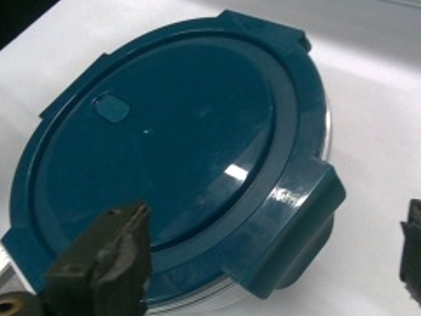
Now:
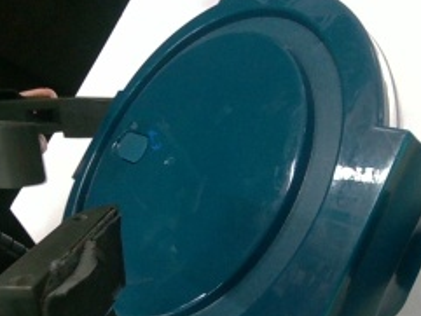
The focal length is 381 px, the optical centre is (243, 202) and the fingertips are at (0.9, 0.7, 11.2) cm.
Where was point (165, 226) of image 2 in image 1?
[135, 183]
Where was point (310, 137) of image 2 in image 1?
[267, 149]
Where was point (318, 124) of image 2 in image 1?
[275, 143]
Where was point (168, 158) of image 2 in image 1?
[147, 129]
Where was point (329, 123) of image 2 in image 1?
[283, 144]
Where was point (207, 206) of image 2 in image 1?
[173, 175]
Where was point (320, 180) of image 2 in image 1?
[266, 183]
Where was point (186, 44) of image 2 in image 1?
[180, 38]
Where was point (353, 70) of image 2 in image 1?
[309, 114]
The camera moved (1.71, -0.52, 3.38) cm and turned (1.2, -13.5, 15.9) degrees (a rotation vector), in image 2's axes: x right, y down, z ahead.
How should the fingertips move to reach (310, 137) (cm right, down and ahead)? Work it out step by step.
Match in image 1: (267, 149)
Lens distortion: small
With the camera's turn undone = (267, 149) rotated by (-1.2, 13.5, -15.9) degrees = (344, 138)
Shift in x = 344 - 310 = 34 px
Pixels from centre = 344 - 243 = 101 px
Depth = (focal length · move right - pixels from centre · move ahead) / shift = (381 · 1.71 - 101 · 3.38) / 34 = (651.51 - 341.38) / 34 = 310.13 / 34 = 9.1 cm
Right of the camera = (x - centre x) · depth / focal length = (310 - 243) · 9.1 / 381 = 1.6 cm
Down from the camera = (y - centre y) · depth / focal length = (137 - 202) · 9.1 / 381 = -1.6 cm
From the fingertips = (right, down, depth) - fingertips = (1.6, -1.6, 9.1) - (0.9, 0.7, 11.2) = (0.7, -2.3, -2.1) cm
Between the fingers? no
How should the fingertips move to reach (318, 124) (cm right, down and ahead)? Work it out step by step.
Match in image 1: (275, 143)
Lens distortion: small
With the camera's turn undone = (275, 143) rotated by (-1.2, 13.5, -15.9) degrees = (350, 129)
Shift in x = 350 - 318 = 32 px
Pixels from centre = 350 - 243 = 107 px
Depth = (focal length · move right - pixels from centre · move ahead) / shift = (381 · 1.71 - 107 · 3.38) / 32 = (651.51 - 361.66) / 32 = 289.85 / 32 = 9.1 cm
Right of the camera = (x - centre x) · depth / focal length = (318 - 243) · 9.1 / 381 = 1.8 cm
Down from the camera = (y - centre y) · depth / focal length = (124 - 202) · 9.1 / 381 = -1.9 cm
From the fingertips = (right, down, depth) - fingertips = (1.8, -1.9, 9.1) - (0.9, 0.7, 11.2) = (0.9, -2.6, -2.1) cm
Between the fingers? no
